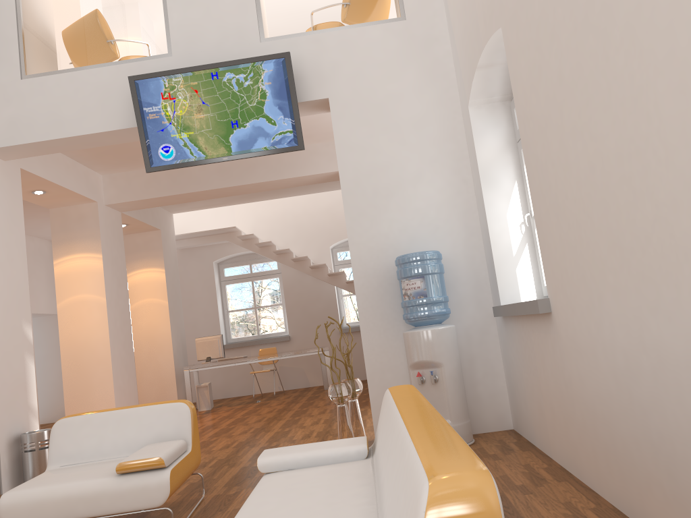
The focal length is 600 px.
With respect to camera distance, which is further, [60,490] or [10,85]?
[10,85]

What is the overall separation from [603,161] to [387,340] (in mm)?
2901

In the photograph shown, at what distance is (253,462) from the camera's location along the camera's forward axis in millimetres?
4930

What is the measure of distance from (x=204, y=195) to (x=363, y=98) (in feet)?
11.4

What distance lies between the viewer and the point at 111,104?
5.33 meters

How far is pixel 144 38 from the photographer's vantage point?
5.41m

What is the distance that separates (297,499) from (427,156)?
349 centimetres

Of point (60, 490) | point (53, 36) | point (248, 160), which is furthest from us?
point (248, 160)

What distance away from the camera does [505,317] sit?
455cm

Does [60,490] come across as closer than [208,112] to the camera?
Yes

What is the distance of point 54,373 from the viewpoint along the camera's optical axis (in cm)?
1122

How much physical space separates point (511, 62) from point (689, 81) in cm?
184

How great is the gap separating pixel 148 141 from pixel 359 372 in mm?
7153

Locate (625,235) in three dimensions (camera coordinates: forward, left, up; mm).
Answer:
(2248, -1053, 90)

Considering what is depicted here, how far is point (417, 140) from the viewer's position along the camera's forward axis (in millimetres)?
5149

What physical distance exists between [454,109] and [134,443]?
3.62 m

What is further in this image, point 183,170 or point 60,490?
point 183,170

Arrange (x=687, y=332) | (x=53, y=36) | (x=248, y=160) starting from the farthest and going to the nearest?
(x=248, y=160), (x=53, y=36), (x=687, y=332)

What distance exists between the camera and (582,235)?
2705 mm

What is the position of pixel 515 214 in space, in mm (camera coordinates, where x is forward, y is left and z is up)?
(4727, -1341, 349)

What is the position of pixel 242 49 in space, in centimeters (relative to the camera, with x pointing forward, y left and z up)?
(532, 92, 186)

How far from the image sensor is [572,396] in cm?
318

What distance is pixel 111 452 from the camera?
380 centimetres
